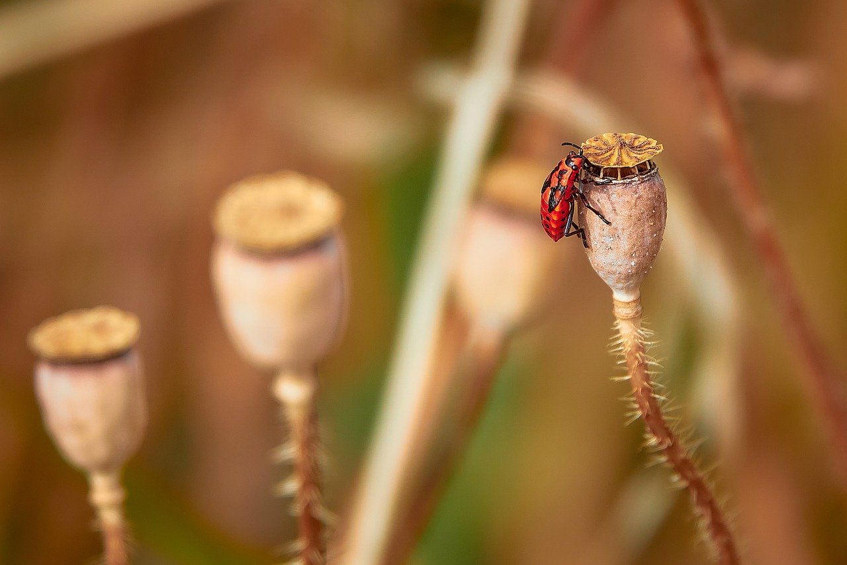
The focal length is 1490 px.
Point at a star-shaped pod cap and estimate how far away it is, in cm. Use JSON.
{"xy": [278, 213], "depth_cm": 14.4}
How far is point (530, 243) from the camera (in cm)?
17.2
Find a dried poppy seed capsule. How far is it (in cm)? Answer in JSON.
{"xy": [280, 268], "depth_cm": 14.0}
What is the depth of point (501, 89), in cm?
19.5
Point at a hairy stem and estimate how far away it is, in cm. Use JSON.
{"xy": [668, 434], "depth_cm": 11.9}
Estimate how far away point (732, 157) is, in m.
0.16
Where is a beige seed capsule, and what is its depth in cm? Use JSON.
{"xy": [93, 403], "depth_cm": 14.6}
